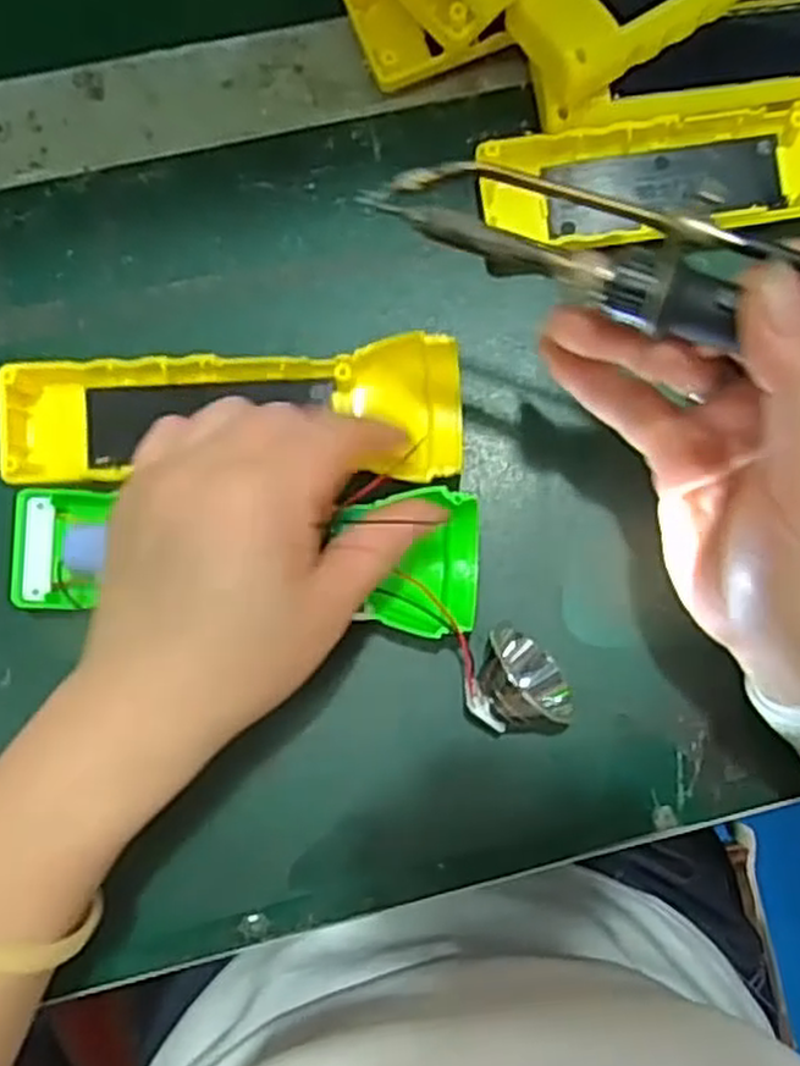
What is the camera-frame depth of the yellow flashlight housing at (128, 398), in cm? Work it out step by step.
Edge pixels: (0, 414), (462, 406)
Actual size across the line of sight ≈ 17.1 cm
Apparent size = √((462 − 0)² + (414 − 406)²) = 462 px
Focal length ≈ 890 px
Depth = focal length × actual size ÷ apparent size = 890 × 17.1 ÷ 462 = 32.9 cm
